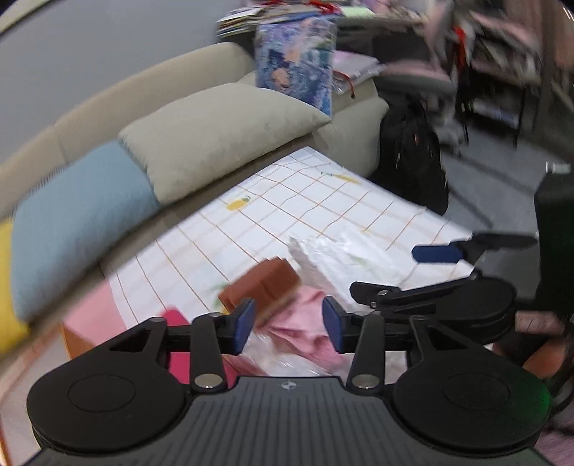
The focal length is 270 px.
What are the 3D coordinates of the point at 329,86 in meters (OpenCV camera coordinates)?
(0.123, -0.441, 0.677)

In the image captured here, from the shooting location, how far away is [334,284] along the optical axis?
25.2 centimetres

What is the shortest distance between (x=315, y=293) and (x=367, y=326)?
176mm

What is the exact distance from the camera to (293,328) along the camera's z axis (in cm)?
23.4

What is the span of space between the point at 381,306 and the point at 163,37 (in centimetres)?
143.6

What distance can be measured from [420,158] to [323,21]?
1.685 feet

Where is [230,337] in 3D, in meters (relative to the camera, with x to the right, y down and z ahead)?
(-0.021, 0.037, 0.094)

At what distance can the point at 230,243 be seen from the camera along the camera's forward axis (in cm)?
41.2

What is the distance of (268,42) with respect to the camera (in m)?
0.693

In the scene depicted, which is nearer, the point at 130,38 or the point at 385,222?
the point at 385,222

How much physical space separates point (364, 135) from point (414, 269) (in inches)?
23.34

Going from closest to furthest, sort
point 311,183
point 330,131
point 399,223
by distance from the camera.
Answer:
point 399,223 < point 311,183 < point 330,131

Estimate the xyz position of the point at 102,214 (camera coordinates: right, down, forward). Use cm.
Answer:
(-34.7, -4.5, 41.5)

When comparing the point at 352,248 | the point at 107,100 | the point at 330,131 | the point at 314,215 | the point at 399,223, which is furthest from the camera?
the point at 107,100

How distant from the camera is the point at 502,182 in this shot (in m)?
0.977

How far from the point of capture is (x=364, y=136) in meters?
0.782

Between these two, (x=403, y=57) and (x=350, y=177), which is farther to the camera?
(x=403, y=57)

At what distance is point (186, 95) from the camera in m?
0.993

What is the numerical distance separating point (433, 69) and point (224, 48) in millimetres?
1100

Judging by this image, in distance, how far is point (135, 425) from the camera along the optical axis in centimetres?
3.9

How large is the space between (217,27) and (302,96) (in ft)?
2.976

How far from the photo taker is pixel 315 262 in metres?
0.274
